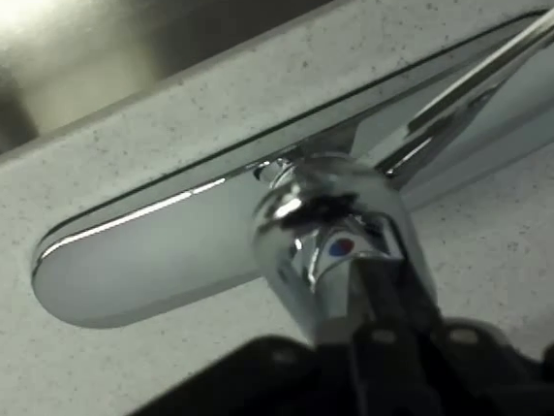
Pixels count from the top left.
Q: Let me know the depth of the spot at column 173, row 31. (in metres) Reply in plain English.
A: The depth of the spot at column 173, row 31 is 0.386 metres.
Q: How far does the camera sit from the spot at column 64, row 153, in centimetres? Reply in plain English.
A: The spot at column 64, row 153 has a depth from the camera of 27.7 centimetres.
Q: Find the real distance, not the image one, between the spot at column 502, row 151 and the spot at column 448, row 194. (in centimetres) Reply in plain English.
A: The 3D distance between the spot at column 502, row 151 and the spot at column 448, row 194 comes to 3.6 centimetres.
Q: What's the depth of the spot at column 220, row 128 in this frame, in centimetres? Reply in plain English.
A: From the lens, the spot at column 220, row 128 is about 28.5 centimetres away.
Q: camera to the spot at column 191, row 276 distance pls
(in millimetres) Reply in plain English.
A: The spot at column 191, row 276 is at a depth of 309 millimetres.
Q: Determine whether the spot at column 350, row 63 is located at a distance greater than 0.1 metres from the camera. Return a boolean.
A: true
